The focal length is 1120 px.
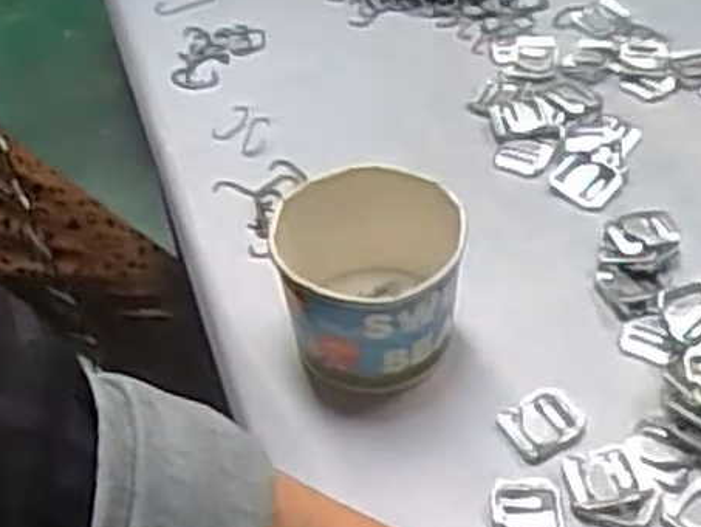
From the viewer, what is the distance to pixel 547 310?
1.926 ft

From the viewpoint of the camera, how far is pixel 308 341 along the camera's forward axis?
1.777ft

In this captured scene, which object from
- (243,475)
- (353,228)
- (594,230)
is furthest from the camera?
(594,230)

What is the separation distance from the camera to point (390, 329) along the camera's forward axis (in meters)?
0.51

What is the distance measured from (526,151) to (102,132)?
1.69 metres

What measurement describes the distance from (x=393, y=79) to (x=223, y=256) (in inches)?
7.16

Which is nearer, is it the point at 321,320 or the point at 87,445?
the point at 87,445

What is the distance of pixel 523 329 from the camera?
0.58 meters

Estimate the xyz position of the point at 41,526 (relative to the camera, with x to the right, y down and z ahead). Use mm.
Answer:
(-74, 63, 268)

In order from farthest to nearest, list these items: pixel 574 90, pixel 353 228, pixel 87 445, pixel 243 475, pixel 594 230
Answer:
pixel 574 90 → pixel 594 230 → pixel 353 228 → pixel 243 475 → pixel 87 445

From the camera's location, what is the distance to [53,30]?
215.9 cm

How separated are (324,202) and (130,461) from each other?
0.28 metres

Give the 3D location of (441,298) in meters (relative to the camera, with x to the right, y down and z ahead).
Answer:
(0.043, 0.016, 0.521)

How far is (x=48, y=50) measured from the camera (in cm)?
219.1

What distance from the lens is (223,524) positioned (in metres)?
0.30

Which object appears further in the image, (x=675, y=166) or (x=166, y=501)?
(x=675, y=166)

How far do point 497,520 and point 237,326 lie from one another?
0.18 meters

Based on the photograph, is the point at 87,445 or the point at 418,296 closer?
the point at 87,445

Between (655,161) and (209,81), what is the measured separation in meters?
0.29

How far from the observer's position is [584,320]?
57.8 cm

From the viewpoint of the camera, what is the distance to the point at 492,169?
0.67 m

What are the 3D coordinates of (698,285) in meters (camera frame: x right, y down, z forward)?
(0.180, 0.012, 0.576)

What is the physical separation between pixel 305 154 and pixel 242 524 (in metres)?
0.40
